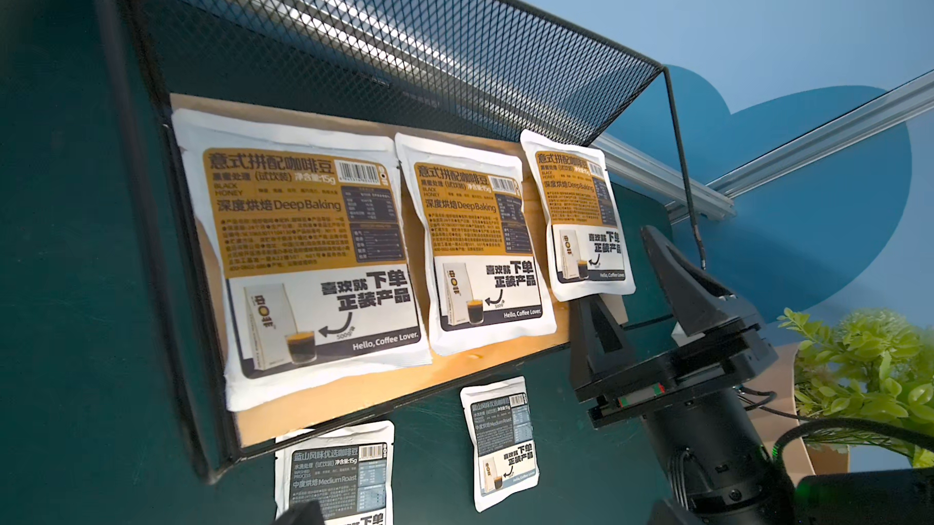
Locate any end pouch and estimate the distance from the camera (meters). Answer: (578, 213), 0.270 m
